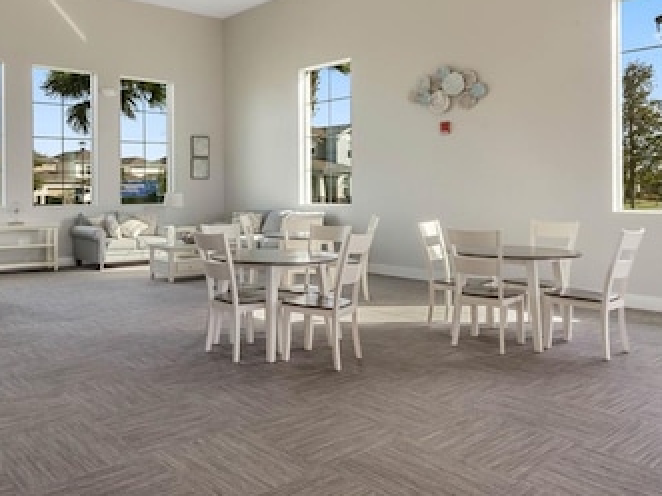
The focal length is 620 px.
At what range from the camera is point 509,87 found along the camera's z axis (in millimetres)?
7656

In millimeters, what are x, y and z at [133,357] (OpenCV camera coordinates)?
(-1453, 797, 4457)

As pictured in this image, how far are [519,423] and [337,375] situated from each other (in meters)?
1.15

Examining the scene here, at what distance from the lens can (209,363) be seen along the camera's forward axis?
172 inches

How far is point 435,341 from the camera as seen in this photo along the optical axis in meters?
5.34

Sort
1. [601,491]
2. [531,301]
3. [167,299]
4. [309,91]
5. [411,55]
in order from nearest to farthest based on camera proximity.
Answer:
[601,491] < [531,301] < [167,299] < [411,55] < [309,91]

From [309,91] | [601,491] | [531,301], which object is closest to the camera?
[601,491]

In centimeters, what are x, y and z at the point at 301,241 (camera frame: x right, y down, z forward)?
(-37, -9, 704)

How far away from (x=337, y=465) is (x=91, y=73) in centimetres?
848

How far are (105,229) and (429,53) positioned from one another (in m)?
5.34

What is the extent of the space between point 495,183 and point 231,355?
177 inches

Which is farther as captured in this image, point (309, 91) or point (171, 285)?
point (309, 91)

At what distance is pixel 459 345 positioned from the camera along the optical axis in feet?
17.2

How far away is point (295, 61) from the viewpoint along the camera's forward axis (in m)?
10.0

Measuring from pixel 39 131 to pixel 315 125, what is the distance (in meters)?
4.41

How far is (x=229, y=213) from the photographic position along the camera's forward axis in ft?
37.6

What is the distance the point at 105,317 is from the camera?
5.75 metres

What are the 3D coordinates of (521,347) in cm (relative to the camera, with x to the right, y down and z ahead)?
(139, 73, 525)

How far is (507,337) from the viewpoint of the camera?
5.55 m

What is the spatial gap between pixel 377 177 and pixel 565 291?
4186mm

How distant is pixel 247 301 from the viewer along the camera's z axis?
14.9ft

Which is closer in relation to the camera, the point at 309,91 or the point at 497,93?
the point at 497,93

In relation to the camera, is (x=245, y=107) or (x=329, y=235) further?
(x=245, y=107)
